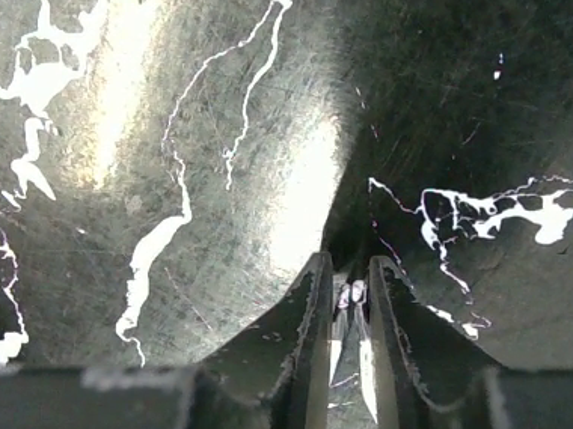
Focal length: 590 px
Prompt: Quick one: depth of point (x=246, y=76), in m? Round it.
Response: Approx. 0.14 m

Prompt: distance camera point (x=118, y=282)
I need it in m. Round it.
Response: Approx. 0.17 m

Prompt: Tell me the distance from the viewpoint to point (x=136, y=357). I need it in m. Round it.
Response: Approx. 0.19 m

